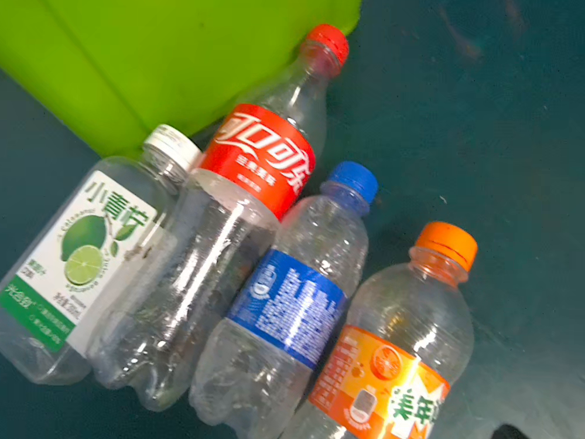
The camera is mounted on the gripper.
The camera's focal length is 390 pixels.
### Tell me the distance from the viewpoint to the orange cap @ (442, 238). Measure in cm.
Approx. 20.7 cm

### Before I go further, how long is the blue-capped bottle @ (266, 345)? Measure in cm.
Approx. 14.6 cm

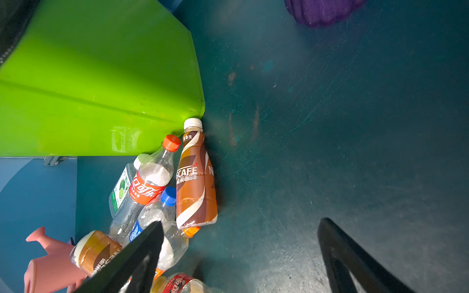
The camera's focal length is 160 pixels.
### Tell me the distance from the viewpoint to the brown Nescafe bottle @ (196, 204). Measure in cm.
Approx. 22.4 cm

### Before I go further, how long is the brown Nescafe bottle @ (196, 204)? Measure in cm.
Approx. 16.3 cm

